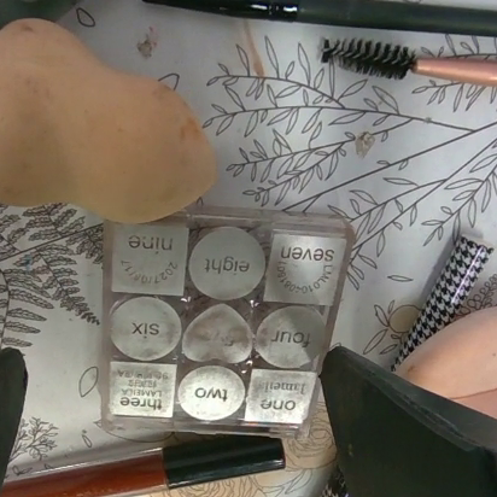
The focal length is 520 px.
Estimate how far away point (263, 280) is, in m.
0.139
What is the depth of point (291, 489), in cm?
18.8
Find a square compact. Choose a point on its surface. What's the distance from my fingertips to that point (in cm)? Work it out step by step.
Where the fingertips would meet: at (173, 359), depth ≈ 14.9 cm
Square compact: at (222, 276), depth ≈ 13.9 cm
Forward = object depth - fingertip depth = 13.9 - 14.9 = -1.0 cm
Right of the fingertips ≈ 1.3 cm
Down from the fingertips ≈ -2.3 cm
Distance = √(forward² + right² + down²) = √((-1.0)² + 1.3² + (-2.3)²) = 2.8 cm
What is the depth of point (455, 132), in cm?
13.4
